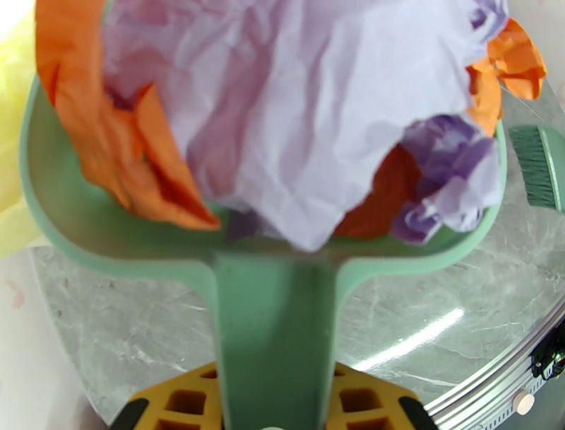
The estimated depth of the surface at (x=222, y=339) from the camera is 6.2 cm.
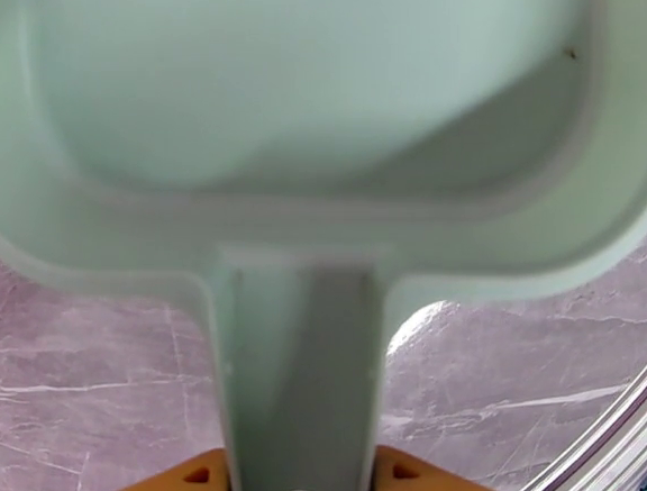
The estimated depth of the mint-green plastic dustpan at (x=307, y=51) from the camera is 8.1 cm.
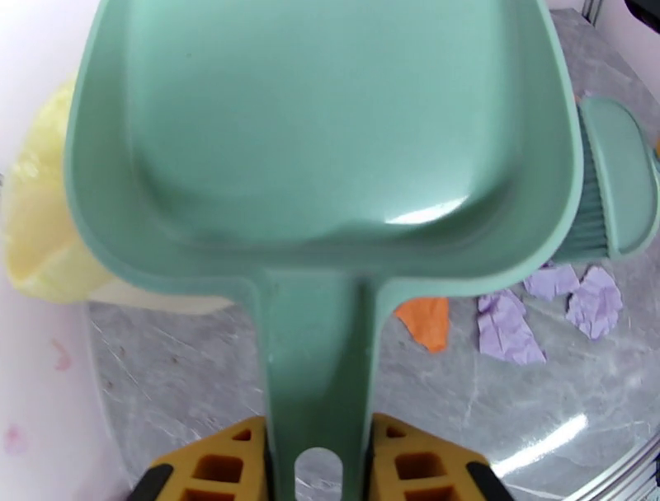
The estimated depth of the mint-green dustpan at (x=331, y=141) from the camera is 9.4 cm.
